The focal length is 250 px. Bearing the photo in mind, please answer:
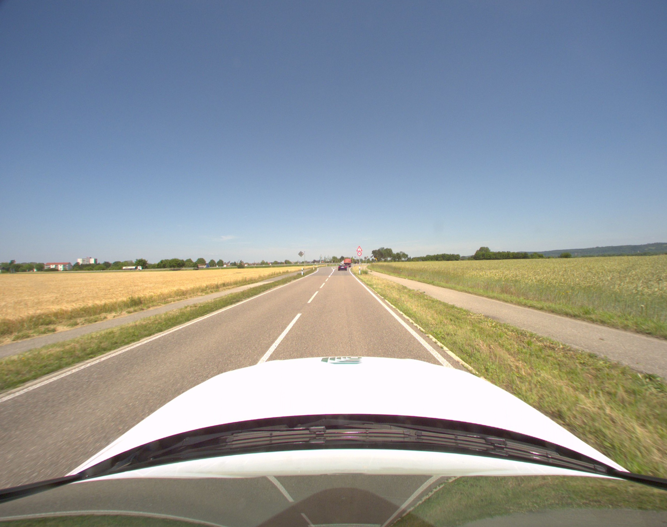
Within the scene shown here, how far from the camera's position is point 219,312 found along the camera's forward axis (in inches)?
323

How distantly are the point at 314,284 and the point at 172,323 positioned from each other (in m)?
11.9

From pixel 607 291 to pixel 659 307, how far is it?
1.37 m

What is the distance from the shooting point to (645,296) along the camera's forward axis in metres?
7.90

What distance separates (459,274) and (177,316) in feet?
62.0

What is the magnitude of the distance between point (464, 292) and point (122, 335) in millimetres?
15259

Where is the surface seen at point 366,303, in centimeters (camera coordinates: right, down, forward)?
(105, 152, 927)

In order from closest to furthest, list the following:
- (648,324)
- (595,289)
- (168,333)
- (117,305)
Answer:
(168,333)
(648,324)
(595,289)
(117,305)

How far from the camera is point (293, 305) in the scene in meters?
9.08

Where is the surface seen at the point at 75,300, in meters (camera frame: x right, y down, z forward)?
(-13.17, 1.92, 12.51)

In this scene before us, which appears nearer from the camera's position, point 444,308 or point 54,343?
point 54,343

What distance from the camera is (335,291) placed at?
13.2 m

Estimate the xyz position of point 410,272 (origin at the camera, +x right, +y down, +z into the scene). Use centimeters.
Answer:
(941, 139, 3248)

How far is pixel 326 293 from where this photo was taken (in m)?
12.5

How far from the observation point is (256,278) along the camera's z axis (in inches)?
1386

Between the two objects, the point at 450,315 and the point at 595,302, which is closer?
the point at 450,315

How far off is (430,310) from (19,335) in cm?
1302

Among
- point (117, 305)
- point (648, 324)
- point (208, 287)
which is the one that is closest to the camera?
point (648, 324)

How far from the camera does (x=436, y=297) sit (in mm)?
12645

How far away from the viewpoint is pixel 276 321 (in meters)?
6.59

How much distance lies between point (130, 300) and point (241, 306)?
8.97 meters

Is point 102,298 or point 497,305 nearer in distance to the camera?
point 497,305

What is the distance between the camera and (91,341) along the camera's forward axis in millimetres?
5408
